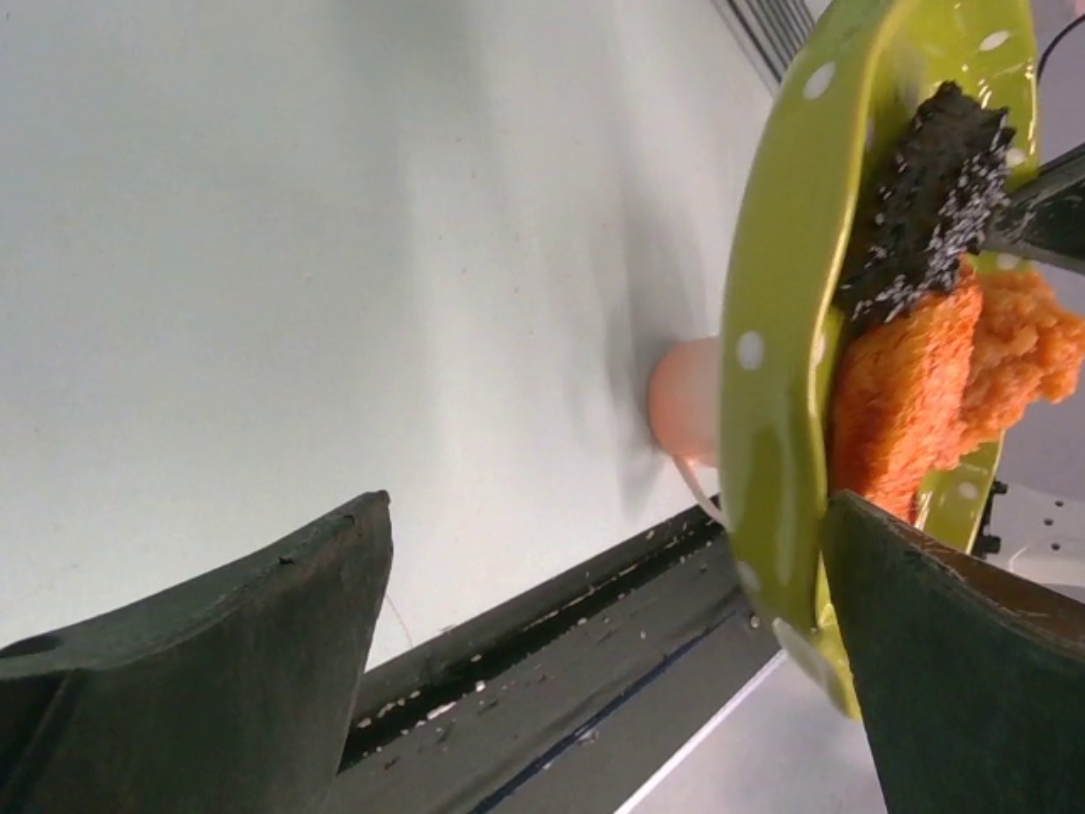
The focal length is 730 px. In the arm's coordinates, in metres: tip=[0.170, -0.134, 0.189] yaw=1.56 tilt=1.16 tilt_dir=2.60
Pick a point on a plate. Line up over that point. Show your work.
Plate: at (858, 85)
Where the gripper would land: (228, 475)
Offset right in the picture: about 0.001 m
Offset up in the picture: about 0.069 m
Picture right, in the arm's axes = (cos(yaw), sin(yaw)) = (cos(1.56), sin(1.56)) = (0.011, 1.000)
Picture up, in the arm's axes = (-sin(yaw), cos(yaw)) = (-1.000, 0.011)
Move = offset right * picture right + offset up * picture up = 0.001 * (0.011, 1.000) + 0.069 * (-1.000, 0.011) = (-0.069, 0.002) m
New position = tip + move = (0.170, -0.134) + (-0.069, 0.002) = (0.101, -0.132) m
Distance to move = sqrt((-0.069)^2 + 0.002^2) = 0.069 m
Lined up before the move (within 0.02 m)? 0.069 >= 0.02, so no
